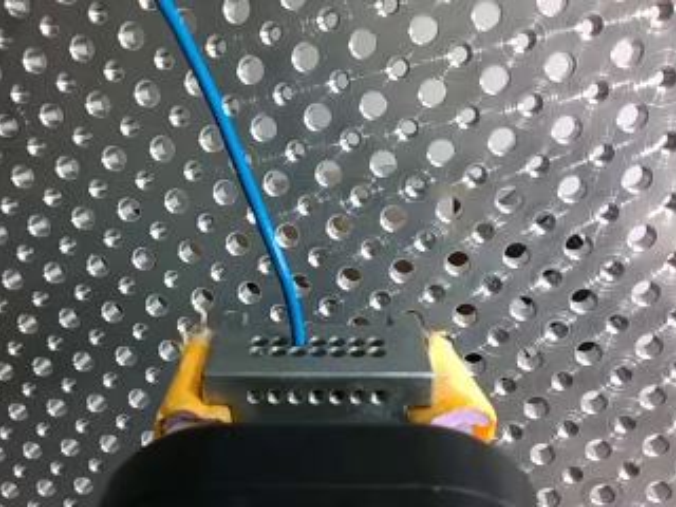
The 3D distance between pixel (163, 218) and pixel (660, 470) comes to 209 mm.
By my estimate, pixel (311, 246) is 237 mm from the camera.
The straight-line distance between pixel (311, 246) and pixel (508, 364) is 85 mm.
Taking pixel (277, 440) as the reference, pixel (508, 364) is farther away by 160 mm.
Measured from the camera, pixel (163, 218) is 243 mm away.
The nearer to the camera, of pixel (660, 470) and pixel (624, 89), is pixel (624, 89).
Pixel (505, 446) appears at a camera distance of 248 mm.
Straight-line distance, pixel (277, 440) to pixel (505, 446): 191 mm.
